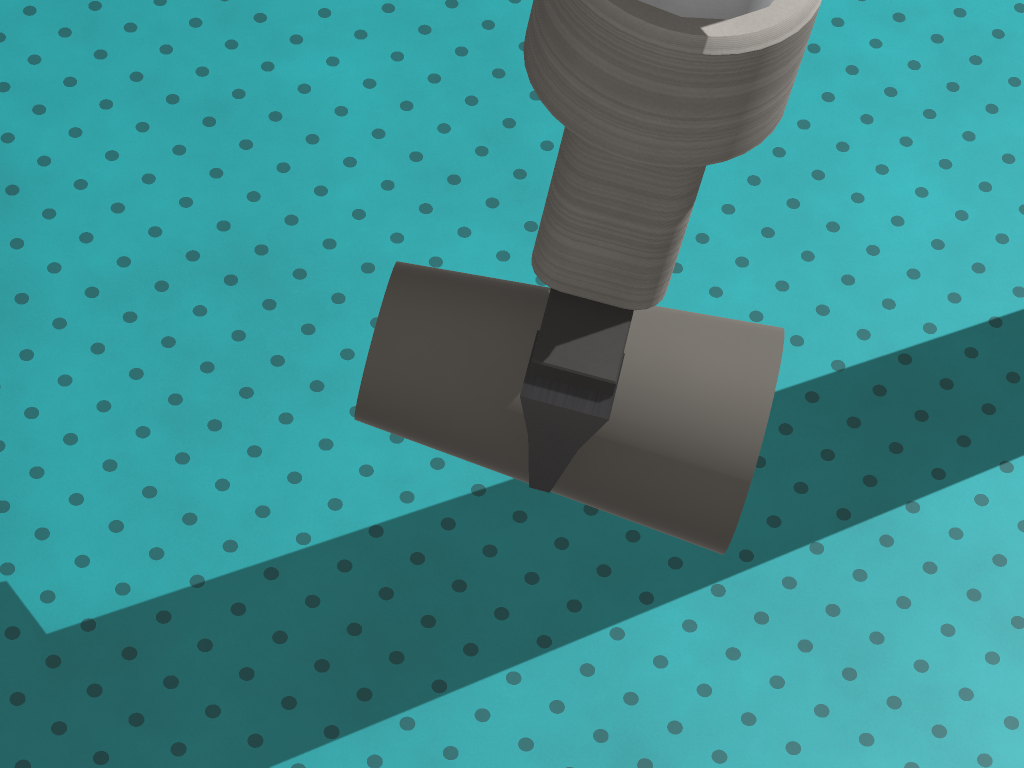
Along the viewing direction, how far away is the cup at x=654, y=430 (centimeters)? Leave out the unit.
80.5
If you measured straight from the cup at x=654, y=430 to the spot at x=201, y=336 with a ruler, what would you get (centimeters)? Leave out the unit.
44.4
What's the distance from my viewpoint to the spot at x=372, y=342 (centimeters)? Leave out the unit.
81.2
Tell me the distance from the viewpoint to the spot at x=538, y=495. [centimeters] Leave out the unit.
118.1
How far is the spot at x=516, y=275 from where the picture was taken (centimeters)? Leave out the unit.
124.4
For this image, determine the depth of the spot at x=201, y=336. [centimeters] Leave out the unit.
121.5
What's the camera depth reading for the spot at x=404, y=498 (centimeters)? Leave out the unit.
117.6
